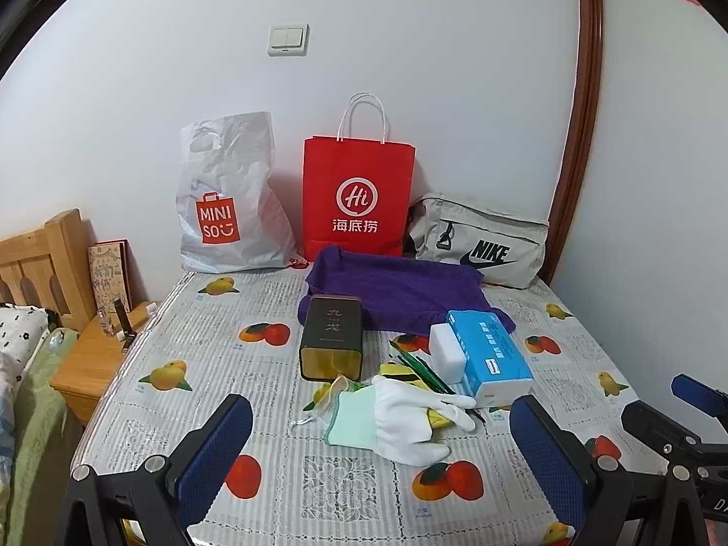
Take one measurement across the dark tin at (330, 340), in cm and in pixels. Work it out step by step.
Real size ~ 7.8 cm
Endpoints: (301, 340), (362, 341)
Size in pixels = sqrt((362 - 301)**2 + (341 - 340)**2) = 61 px
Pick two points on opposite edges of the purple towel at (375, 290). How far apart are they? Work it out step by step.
Real size ~ 34.4 cm
Endpoints: (306, 284), (487, 302)
Size in pixels = sqrt((487 - 306)**2 + (302 - 284)**2) = 182 px
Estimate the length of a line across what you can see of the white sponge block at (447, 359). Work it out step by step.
Real size ~ 9.4 cm
Endpoints: (434, 324), (457, 384)
Size in pixels = sqrt((457 - 434)**2 + (384 - 324)**2) = 64 px
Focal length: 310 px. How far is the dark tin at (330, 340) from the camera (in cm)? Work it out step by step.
Distance from the camera = focal length * real size / size in pixels = 310 * 7.8 / 61 = 39.6 cm
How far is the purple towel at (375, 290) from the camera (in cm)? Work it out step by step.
Distance from the camera = focal length * real size / size in pixels = 310 * 34.4 / 182 = 58.6 cm
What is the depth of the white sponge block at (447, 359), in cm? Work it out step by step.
Distance from the camera = focal length * real size / size in pixels = 310 * 9.4 / 64 = 45.5 cm
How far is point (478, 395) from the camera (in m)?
0.378
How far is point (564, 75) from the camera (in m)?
0.577
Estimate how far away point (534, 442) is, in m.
0.088
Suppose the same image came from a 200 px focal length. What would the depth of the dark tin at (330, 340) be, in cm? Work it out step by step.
Distance from the camera = focal length * real size / size in pixels = 200 * 7.8 / 61 = 25.6 cm
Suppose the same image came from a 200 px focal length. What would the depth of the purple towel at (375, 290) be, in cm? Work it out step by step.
Distance from the camera = focal length * real size / size in pixels = 200 * 34.4 / 182 = 37.8 cm
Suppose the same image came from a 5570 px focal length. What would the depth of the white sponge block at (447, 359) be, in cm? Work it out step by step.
Distance from the camera = focal length * real size / size in pixels = 5570 * 9.4 / 64 = 818.1 cm
